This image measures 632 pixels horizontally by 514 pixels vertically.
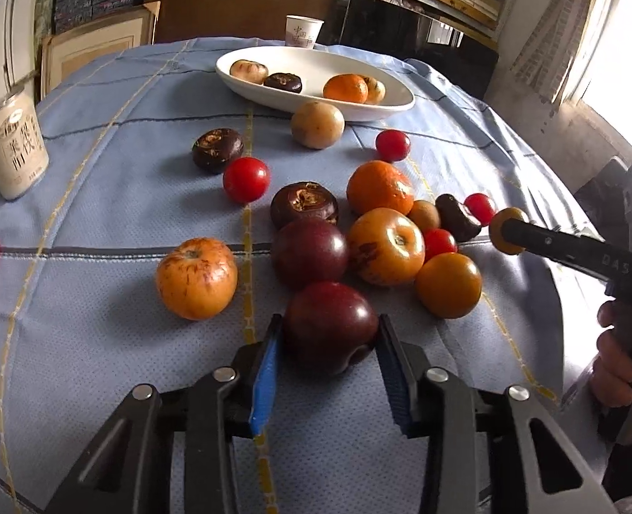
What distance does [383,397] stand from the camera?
4.60 inches

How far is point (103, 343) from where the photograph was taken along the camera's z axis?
10.5 cm

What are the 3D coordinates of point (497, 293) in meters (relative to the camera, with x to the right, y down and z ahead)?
(0.133, 0.027, 0.173)

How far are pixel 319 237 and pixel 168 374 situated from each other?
0.096 meters

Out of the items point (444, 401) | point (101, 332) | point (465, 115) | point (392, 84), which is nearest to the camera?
point (444, 401)

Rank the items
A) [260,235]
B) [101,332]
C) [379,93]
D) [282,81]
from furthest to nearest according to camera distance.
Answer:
[379,93], [282,81], [260,235], [101,332]

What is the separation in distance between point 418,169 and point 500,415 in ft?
0.790

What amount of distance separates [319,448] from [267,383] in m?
0.044

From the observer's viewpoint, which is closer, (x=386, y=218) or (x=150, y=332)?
(x=150, y=332)

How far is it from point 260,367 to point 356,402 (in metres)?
0.055

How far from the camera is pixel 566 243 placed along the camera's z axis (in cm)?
12.7

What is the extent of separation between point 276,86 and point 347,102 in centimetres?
8.8

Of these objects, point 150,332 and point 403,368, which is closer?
point 403,368

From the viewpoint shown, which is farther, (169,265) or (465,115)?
(465,115)

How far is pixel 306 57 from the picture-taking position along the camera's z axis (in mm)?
370

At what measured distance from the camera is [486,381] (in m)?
0.126

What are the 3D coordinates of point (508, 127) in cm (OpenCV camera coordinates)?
(38.6, -26.2, 42.1)

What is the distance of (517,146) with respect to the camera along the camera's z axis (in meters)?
0.386

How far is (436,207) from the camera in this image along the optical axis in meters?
0.188

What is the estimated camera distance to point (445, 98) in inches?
16.72

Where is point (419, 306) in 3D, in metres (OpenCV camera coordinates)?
(0.061, 0.029, 0.154)

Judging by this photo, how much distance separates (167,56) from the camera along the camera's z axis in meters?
0.370

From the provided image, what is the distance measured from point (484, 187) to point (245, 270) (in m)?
0.274
